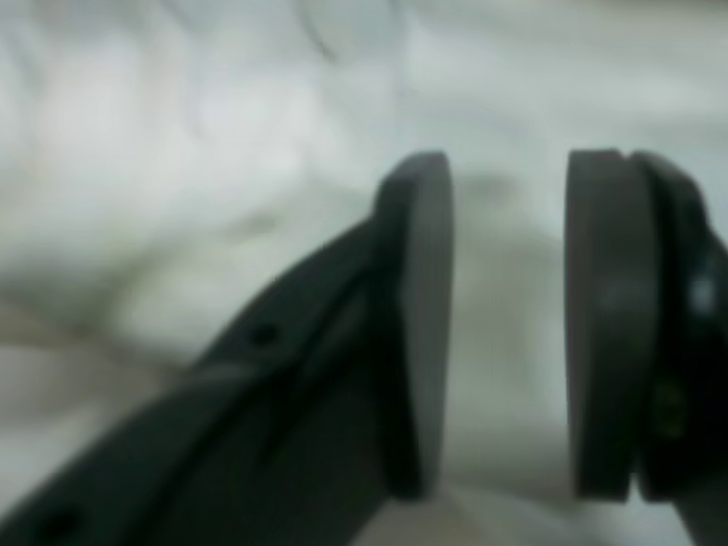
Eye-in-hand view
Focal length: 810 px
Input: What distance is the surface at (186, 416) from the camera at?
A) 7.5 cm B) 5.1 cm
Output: A) 7.5 cm
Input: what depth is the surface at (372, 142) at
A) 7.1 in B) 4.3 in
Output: A) 7.1 in
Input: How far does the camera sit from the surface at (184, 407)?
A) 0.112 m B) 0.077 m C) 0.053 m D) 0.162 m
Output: B) 0.077 m
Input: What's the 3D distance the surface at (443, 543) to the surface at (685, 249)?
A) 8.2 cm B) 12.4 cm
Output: B) 12.4 cm
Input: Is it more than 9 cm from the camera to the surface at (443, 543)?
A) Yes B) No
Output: A) Yes
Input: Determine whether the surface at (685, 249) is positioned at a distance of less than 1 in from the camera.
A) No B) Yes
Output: A) No
